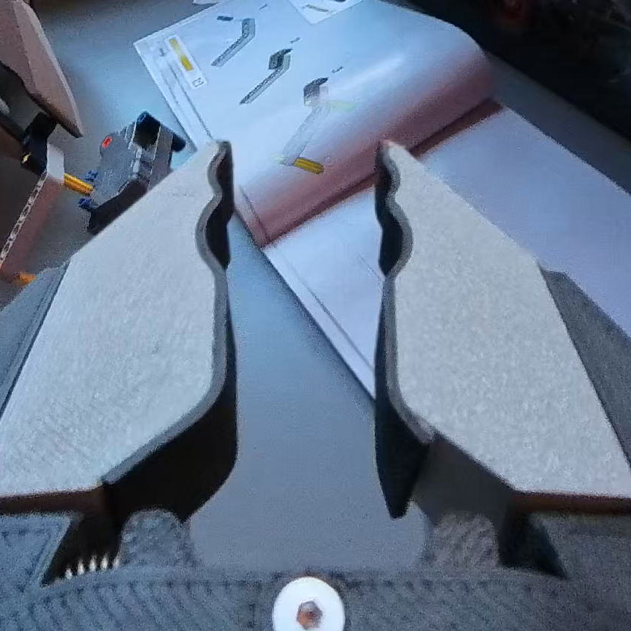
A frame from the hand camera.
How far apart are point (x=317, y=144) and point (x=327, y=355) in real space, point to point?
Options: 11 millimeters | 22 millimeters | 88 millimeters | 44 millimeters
88 millimeters
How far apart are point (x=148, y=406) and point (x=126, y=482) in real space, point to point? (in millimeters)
10 millimeters
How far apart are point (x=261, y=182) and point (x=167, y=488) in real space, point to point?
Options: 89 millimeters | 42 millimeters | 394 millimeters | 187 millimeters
187 millimeters
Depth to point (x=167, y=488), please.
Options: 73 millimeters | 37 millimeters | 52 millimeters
73 millimeters
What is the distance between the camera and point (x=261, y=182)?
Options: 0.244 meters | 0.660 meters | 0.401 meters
0.244 meters
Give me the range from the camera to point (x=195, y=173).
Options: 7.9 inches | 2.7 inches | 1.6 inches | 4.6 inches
4.6 inches
